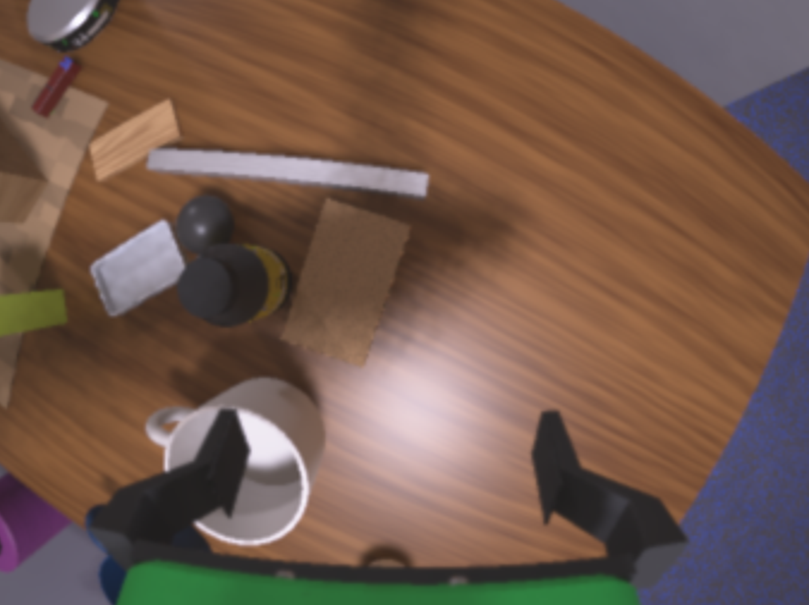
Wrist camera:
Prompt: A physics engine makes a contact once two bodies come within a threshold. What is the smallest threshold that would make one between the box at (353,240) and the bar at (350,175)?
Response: Approx. 1 cm.

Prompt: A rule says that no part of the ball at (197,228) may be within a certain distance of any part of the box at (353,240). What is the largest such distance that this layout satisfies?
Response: Approx. 5 cm.

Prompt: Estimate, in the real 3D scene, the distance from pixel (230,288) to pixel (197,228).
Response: Approx. 8 cm.

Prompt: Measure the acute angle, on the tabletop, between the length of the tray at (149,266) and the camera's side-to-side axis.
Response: Approx. 24°.

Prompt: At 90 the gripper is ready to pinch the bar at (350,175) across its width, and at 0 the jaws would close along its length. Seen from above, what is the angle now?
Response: Approx. 9°.

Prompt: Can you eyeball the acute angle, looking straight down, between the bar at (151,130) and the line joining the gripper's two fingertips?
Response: Approx. 20°.

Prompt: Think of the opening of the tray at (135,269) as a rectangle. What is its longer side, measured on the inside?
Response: Approx. 7 cm.

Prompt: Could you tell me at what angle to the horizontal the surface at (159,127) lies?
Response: Approx. 1°.

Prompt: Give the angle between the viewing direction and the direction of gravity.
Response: Approx. 4°.

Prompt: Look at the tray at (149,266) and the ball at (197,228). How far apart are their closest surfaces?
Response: Approx. 1 cm.

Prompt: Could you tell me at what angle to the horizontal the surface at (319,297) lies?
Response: Approx. 0°.

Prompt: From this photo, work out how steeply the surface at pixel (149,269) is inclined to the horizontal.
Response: Approx. 0°.

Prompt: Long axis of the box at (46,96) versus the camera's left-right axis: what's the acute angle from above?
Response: Approx. 50°.

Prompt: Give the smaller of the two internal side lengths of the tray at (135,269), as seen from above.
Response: Approx. 4 cm.

